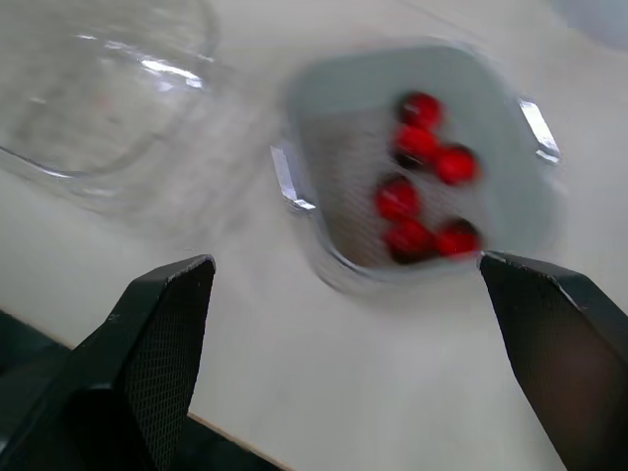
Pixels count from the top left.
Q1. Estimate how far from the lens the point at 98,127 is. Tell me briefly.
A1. Estimated at 29.3 cm.

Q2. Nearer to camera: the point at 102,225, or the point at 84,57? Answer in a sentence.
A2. The point at 102,225 is closest.

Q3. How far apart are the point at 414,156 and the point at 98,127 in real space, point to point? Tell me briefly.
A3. Approximately 23.9 cm.

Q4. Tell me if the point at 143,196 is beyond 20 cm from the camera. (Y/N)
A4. Y

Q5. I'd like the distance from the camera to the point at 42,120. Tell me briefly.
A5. 29.0 cm, roughly.

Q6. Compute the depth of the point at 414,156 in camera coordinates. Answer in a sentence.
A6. The depth is 28.4 cm.

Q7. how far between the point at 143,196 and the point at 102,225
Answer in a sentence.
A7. My estimate is 3.4 cm.

